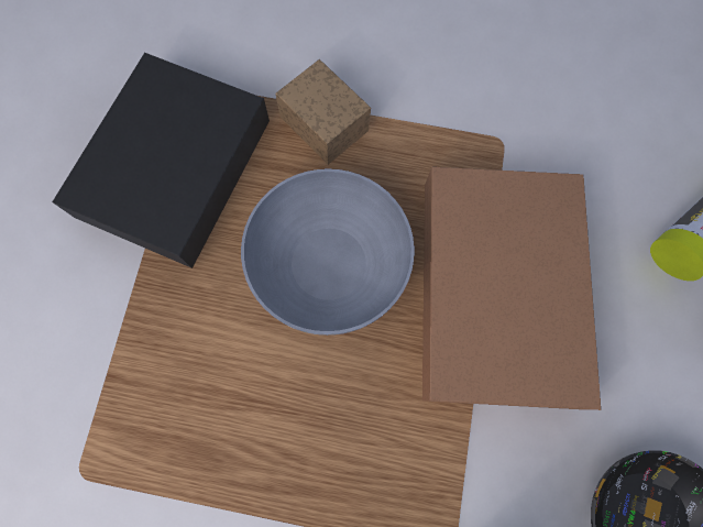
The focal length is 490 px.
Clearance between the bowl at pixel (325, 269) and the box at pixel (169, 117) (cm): 4.2 cm
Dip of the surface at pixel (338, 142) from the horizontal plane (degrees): 89 degrees
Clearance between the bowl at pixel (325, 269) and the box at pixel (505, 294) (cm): 1.7 cm
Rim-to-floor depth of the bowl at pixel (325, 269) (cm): 4.6 cm
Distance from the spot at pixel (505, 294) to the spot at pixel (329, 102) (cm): 23.1 cm
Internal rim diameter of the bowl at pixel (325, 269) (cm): 13.9 cm
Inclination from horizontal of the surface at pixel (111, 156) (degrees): 0 degrees
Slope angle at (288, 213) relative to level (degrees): 44 degrees
